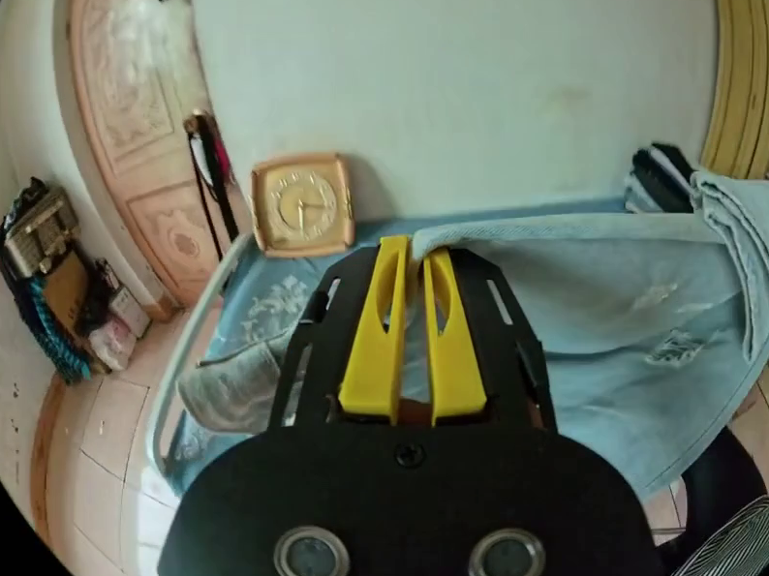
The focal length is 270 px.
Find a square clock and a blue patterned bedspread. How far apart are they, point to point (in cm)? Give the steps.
Square clock: pixel (303, 205), depth ≈ 112.1 cm
Blue patterned bedspread: pixel (261, 305), depth ≈ 92.4 cm
Difference across the image ≈ 41.1 cm
Depth difference = 112.1 - 92.4 = 19.7 cm
Distance = √(difference across the image² + depth difference²) = √(41.1² + 19.7²) = 45.6 cm
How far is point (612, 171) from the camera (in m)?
1.284
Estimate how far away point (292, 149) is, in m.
1.071
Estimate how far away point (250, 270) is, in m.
1.080
